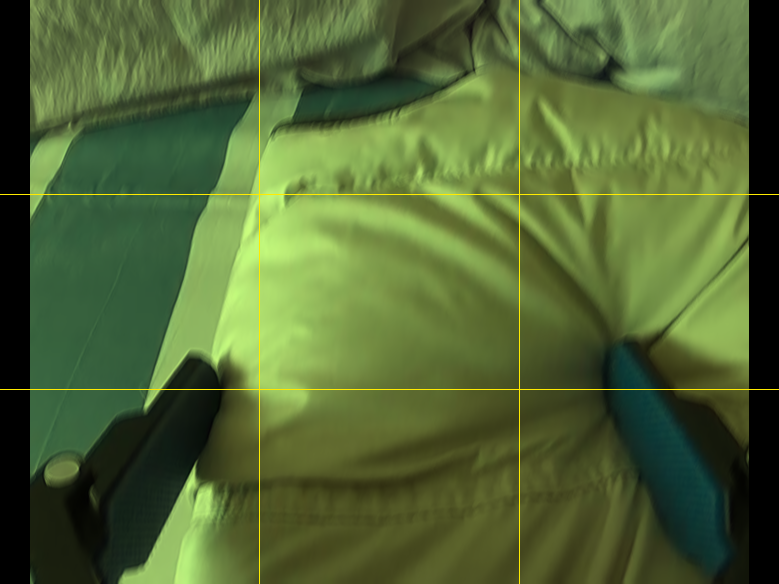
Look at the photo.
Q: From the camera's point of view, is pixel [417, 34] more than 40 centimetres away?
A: no
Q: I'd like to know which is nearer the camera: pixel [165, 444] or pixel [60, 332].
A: pixel [165, 444]
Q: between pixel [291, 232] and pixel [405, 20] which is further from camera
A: pixel [405, 20]
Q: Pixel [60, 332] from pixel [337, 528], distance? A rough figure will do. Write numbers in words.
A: sixteen centimetres
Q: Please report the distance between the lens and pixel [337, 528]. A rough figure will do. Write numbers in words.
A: nine centimetres
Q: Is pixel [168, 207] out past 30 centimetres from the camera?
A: no
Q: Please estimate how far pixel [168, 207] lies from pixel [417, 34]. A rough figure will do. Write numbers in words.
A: sixteen centimetres
